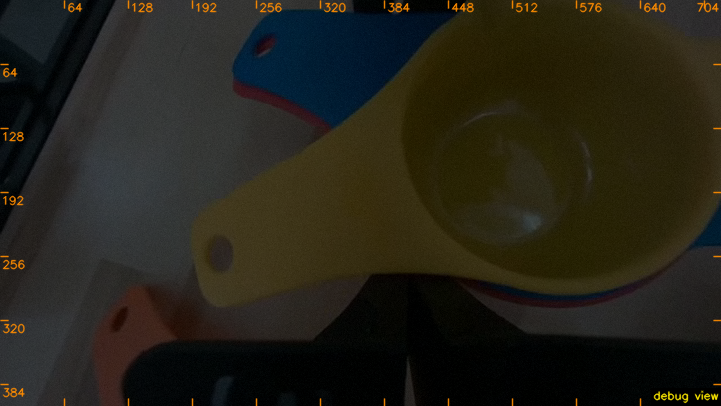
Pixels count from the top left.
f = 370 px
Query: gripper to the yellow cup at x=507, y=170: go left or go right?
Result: right
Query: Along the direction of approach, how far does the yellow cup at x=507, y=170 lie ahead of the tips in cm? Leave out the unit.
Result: 3.0
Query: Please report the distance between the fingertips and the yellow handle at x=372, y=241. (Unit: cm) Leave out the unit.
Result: 2.5
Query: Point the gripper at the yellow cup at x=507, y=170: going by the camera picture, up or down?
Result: up
